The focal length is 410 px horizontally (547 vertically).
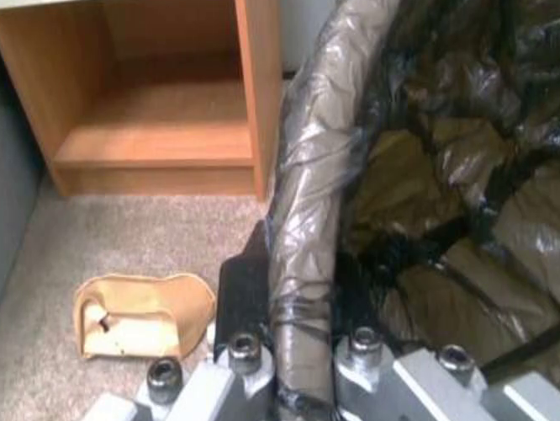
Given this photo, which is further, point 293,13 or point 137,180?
point 293,13

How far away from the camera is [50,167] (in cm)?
74.6

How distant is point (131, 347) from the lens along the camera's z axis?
21.69 inches

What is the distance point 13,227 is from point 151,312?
30.3cm

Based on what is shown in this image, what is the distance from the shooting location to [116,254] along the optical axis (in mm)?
684

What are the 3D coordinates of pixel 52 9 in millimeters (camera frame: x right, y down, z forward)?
(-411, -272, 739)

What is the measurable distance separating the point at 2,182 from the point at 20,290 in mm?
134

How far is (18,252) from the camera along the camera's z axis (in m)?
0.694

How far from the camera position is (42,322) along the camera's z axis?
609 millimetres

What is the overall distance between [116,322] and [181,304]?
90 millimetres

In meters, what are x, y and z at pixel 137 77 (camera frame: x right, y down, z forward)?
(-0.312, -0.217, 0.909)

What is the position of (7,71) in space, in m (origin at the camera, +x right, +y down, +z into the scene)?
(-0.451, -0.174, 0.669)

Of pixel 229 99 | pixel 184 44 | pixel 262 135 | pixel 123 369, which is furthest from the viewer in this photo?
pixel 184 44

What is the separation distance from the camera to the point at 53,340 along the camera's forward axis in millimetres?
590

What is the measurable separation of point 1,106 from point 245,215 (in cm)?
42.0

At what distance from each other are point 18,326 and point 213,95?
468 mm

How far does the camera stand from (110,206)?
2.476 ft

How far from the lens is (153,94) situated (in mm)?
865

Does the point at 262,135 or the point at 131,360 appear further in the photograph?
the point at 262,135

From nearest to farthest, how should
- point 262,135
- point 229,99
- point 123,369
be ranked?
point 123,369 → point 262,135 → point 229,99

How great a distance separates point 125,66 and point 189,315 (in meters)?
0.567

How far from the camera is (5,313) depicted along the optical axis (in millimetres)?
622

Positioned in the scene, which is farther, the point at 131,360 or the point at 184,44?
the point at 184,44
